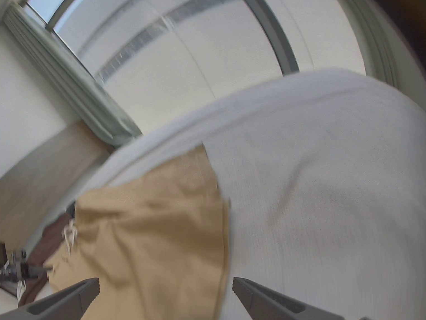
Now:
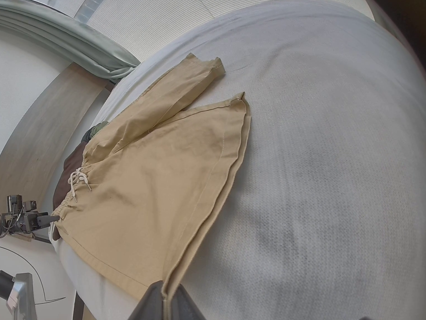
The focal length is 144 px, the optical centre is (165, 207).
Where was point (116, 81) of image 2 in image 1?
[117, 147]
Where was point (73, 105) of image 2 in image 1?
[71, 162]
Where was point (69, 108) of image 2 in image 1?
[67, 164]
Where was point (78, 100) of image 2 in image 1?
[77, 158]
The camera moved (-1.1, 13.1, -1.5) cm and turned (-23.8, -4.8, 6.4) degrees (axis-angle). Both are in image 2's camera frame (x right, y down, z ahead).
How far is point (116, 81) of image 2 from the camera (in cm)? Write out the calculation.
In image 1: (117, 147)
Lens distortion: too large to triangulate
Estimated depth: about 100.6 cm
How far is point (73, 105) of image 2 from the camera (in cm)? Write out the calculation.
In image 1: (71, 162)
Lens distortion: too large to triangulate
Estimated depth: about 84.8 cm
